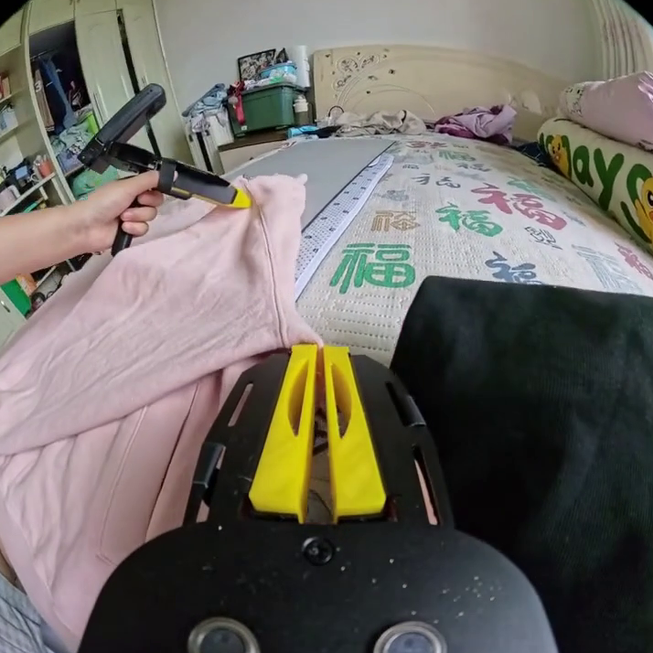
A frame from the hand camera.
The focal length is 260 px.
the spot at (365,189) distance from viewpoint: 21 in.
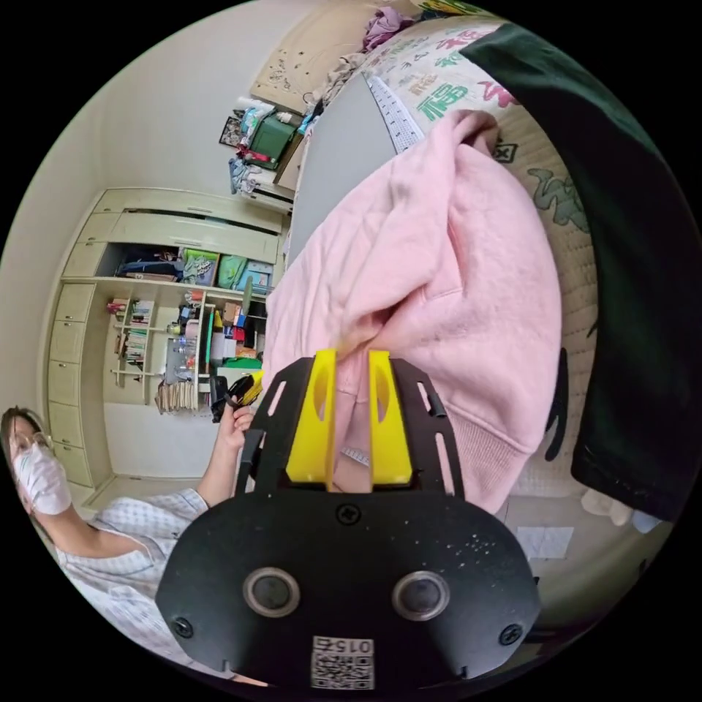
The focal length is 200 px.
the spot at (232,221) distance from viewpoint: 85 in.
